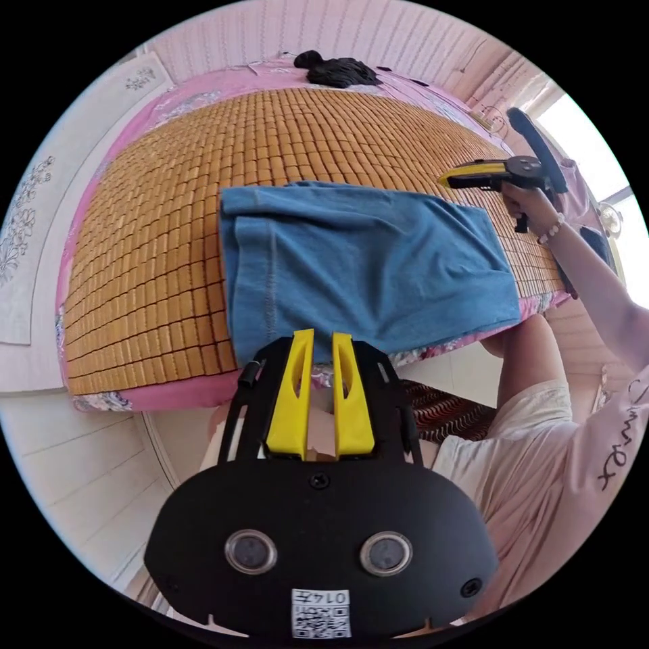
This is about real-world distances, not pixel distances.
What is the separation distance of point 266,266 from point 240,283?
0.039 metres

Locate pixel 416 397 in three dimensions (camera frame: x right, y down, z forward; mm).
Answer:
(307, 226, 594)

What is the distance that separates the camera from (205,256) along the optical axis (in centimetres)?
24.4

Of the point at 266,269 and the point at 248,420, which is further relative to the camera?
the point at 266,269

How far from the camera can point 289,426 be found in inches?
2.60

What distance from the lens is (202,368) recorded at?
23.4cm

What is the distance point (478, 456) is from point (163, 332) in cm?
53.6

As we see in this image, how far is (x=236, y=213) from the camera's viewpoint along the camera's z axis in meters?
0.214

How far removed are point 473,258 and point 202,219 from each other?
1.634ft

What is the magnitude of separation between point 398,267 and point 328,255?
0.104 meters

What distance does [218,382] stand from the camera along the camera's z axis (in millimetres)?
240

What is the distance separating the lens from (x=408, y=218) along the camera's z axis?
27.3 cm

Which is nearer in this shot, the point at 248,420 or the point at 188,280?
the point at 248,420

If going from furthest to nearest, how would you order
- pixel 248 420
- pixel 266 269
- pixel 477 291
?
pixel 477 291, pixel 266 269, pixel 248 420

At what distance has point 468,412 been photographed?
1.233 ft

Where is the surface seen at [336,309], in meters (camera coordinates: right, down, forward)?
(0.011, -0.027, 0.234)

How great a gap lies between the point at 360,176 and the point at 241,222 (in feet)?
0.783

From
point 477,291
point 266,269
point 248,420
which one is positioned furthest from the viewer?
point 477,291

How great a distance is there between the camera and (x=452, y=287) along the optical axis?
27.4 centimetres

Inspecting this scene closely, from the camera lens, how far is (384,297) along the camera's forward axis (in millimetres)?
248

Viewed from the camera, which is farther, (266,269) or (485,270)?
(485,270)

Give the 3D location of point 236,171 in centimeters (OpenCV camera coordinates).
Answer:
(-17.0, -30.2, 25.8)

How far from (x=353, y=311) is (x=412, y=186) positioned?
12.31 inches
